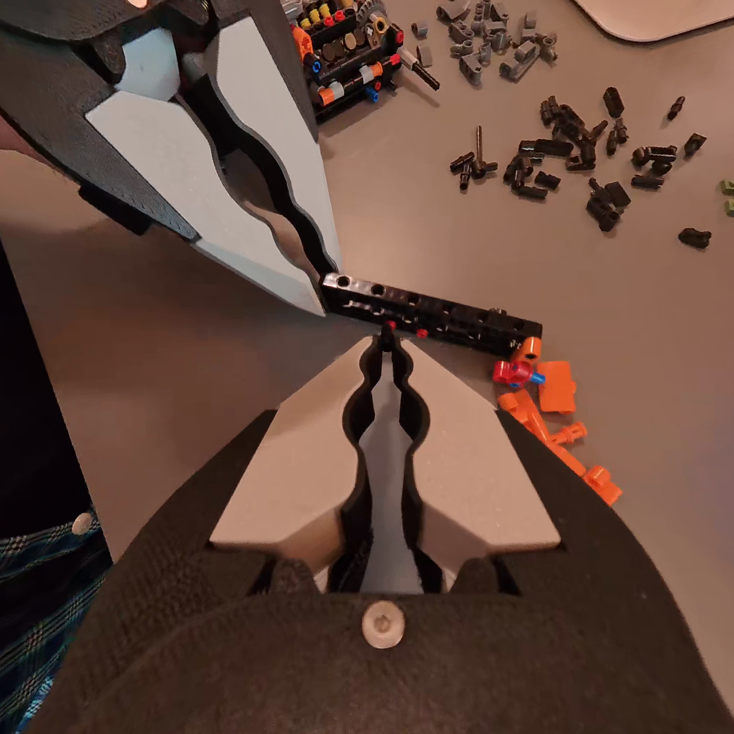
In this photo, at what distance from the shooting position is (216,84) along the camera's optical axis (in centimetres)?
12.3

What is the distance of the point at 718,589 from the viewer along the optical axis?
0.435 ft

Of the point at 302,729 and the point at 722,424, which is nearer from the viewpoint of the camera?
the point at 302,729

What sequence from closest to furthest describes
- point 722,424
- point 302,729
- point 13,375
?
point 302,729
point 722,424
point 13,375

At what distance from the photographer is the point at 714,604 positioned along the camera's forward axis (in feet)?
0.430

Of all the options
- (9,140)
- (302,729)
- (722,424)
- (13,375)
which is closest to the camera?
(302,729)

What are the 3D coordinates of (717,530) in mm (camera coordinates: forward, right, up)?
(140, 147, -69)

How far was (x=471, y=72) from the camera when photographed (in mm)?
246

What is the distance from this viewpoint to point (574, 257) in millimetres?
194

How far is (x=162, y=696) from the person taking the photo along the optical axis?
0.043 metres

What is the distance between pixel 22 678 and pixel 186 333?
0.536ft

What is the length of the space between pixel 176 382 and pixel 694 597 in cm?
24.6

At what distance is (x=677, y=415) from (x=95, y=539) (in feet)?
1.013

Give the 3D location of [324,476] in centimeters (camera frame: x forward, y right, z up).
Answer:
(7.6, -0.9, -2.3)

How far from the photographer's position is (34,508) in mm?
179

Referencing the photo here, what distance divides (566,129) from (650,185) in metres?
0.062

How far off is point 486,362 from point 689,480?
0.101 m

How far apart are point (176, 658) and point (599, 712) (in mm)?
52

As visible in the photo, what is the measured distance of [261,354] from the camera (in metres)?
0.189

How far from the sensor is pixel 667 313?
6.96 inches

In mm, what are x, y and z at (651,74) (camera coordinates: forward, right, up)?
(240, 195, 200)

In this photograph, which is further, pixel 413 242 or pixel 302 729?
pixel 413 242

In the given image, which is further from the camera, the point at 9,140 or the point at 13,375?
the point at 13,375
